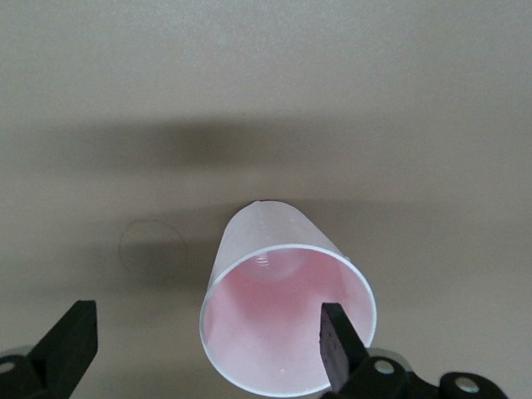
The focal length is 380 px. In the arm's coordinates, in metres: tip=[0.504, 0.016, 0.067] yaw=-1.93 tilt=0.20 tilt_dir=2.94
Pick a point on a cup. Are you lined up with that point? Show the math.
Cup: pixel (278, 268)
Spot straight below the gripper: (210, 306)
Gap right in the image ≈ 0.041 m
Gap up in the image ≈ -0.025 m (measured in the arm's xy plane; from this camera angle, the point appears above the landing spot)
Image right, in the arm's axes = (cos(yaw), sin(yaw)) = (cos(-1.93), sin(-1.93)) = (-0.352, -0.936)
Image up, in the arm's axes = (-sin(yaw), cos(yaw)) = (0.936, -0.352)
Move = gap right · image right + gap up · image up = 0.041 · (-0.352, -0.936) + (-0.025) · (0.936, -0.352) = (-0.038, -0.030) m
Goal = tip + move = (0.504, 0.016) + (-0.038, -0.030) = (0.466, -0.014) m
Length of the move = √((-0.038)² + (-0.030)²) = 0.048 m
Lined up (within 0.02 m)? 0.048 ≥ 0.02, so no
